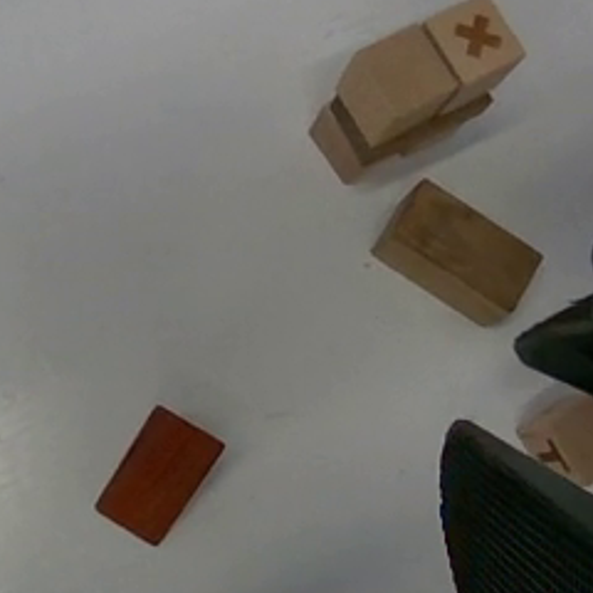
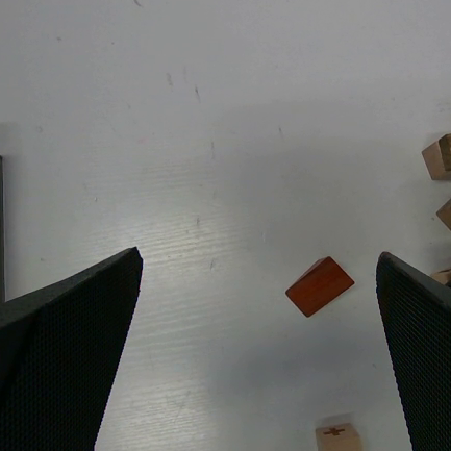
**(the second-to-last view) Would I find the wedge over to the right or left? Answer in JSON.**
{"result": "left"}

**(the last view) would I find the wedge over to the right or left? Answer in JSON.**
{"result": "right"}

